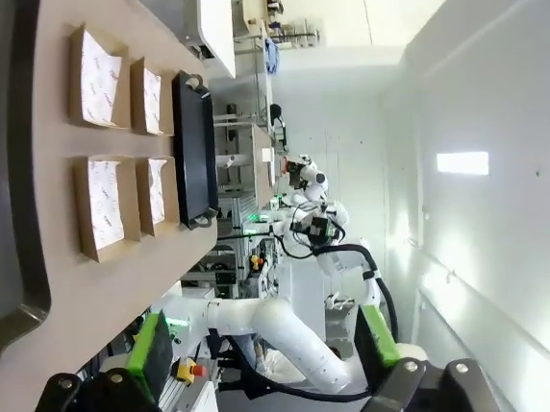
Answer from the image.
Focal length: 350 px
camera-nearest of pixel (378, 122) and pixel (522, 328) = Pixel (522, 328)
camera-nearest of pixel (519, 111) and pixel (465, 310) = Pixel (519, 111)
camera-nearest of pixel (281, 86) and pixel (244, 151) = Pixel (244, 151)
